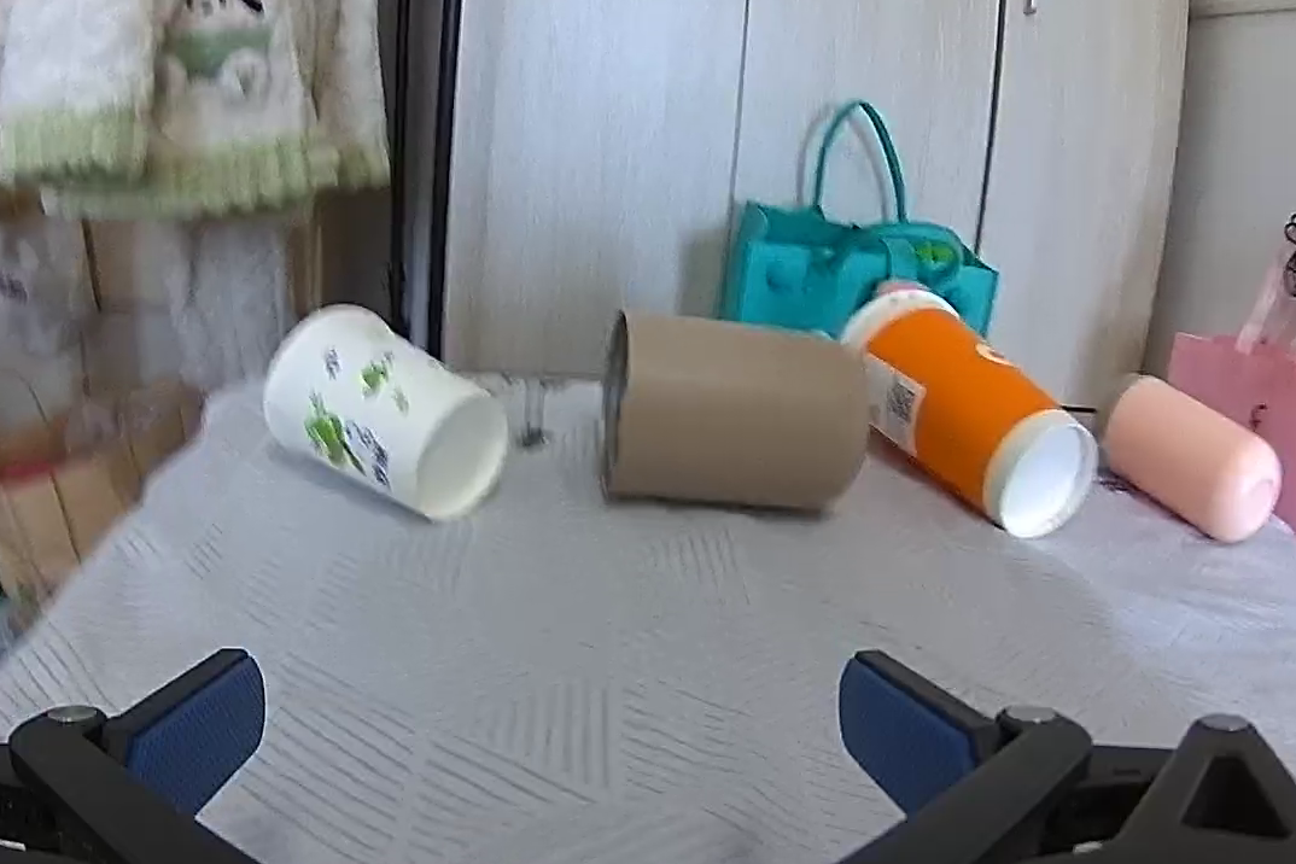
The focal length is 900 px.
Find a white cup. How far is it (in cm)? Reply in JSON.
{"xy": [385, 426], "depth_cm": 32.8}
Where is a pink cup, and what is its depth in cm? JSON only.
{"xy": [1194, 457], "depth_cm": 38.3}
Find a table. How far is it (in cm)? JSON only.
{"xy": [531, 644], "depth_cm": 27.3}
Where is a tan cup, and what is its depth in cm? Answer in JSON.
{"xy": [737, 426], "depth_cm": 34.4}
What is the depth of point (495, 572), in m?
0.31
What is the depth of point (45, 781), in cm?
7.6
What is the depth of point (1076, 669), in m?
0.27
